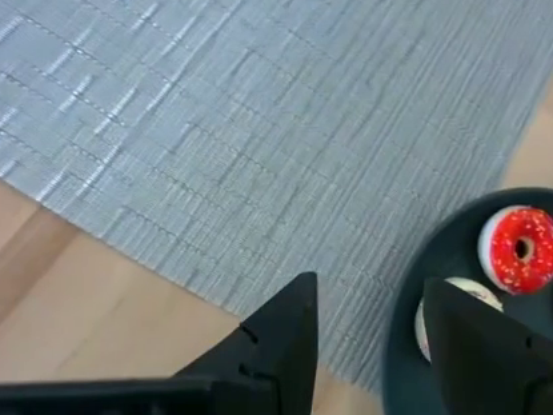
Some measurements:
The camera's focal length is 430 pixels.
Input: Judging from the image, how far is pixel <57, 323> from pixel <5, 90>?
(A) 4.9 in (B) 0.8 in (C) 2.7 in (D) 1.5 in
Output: A
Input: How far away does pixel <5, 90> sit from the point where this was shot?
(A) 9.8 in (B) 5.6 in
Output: A
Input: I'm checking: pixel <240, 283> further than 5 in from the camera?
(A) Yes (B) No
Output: A
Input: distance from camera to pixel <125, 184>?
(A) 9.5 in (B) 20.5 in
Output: A
